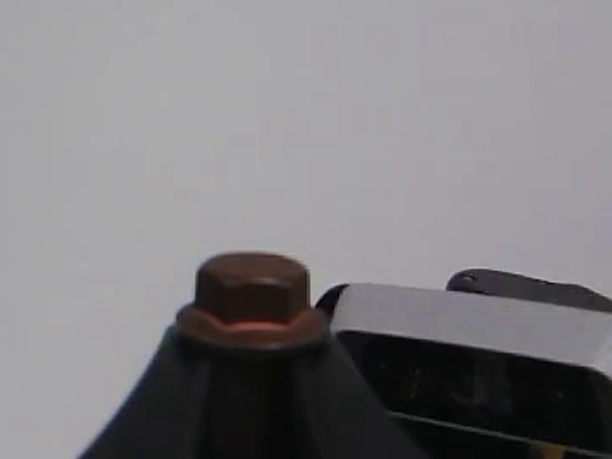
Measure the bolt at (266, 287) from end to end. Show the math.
Physical size ≈ 1.5 cm
Edge pixels: (196, 287), (309, 287)
Apparent size = 309 - 196 = 113 px
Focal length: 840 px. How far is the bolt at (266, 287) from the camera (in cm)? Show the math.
Depth = focal length * physical size / apparent size = 840 * 1.5 / 113 = 11.2 cm
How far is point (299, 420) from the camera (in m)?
0.095
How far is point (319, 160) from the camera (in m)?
0.578
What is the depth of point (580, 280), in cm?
56.5
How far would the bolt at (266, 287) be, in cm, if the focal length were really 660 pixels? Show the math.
Depth = focal length * physical size / apparent size = 660 * 1.5 / 113 = 8.8 cm
